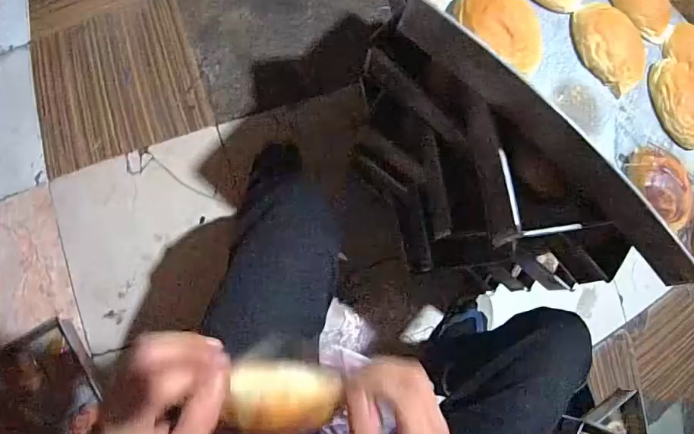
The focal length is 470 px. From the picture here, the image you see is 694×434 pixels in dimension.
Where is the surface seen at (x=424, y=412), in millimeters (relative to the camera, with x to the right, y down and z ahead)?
(48, 112, 250)

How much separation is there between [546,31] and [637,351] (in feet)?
3.00

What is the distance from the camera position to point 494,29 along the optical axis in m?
0.40

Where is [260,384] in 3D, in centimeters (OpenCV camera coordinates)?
(-4.5, 9.2, 24.2)

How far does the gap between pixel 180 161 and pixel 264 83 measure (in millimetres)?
249

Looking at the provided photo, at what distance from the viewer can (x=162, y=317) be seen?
2.710ft

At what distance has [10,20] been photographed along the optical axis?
2.958ft

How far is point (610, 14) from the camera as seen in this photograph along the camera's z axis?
0.44 m

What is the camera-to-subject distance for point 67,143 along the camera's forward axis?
872 millimetres

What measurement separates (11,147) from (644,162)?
1.15 m

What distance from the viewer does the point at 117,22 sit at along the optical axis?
3.121 ft

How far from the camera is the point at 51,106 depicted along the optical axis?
0.88 metres

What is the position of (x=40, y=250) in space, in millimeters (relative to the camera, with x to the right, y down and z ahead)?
(-631, 74, 814)

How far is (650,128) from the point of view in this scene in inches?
17.79

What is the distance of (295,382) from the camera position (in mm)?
247
